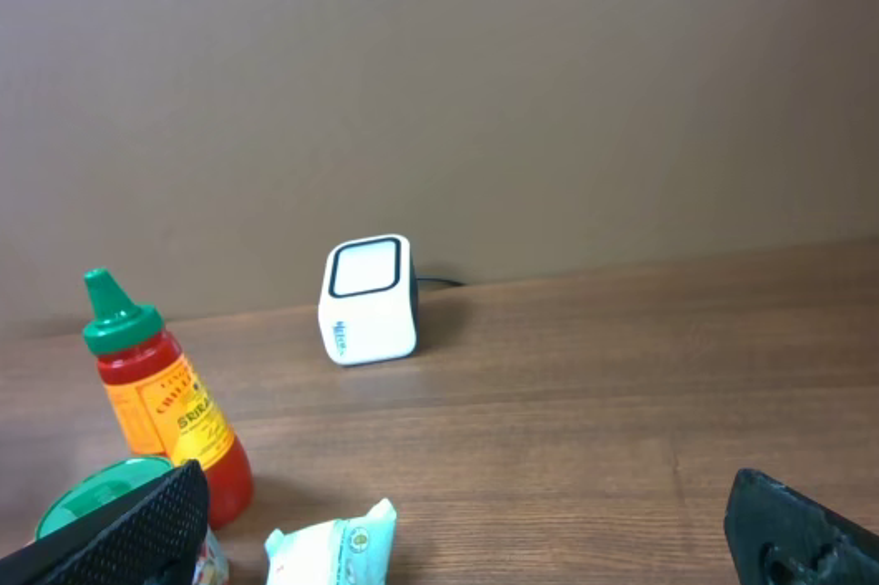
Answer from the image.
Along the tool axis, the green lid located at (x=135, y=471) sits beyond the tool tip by 15 centimeters.
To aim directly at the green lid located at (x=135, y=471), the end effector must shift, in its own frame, down.
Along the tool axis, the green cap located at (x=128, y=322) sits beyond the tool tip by 20 centimeters.
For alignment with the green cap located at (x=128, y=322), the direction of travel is left.
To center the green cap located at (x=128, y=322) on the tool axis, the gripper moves 19 centimeters to the left and 7 centimeters down.
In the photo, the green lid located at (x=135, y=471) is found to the left of the gripper.
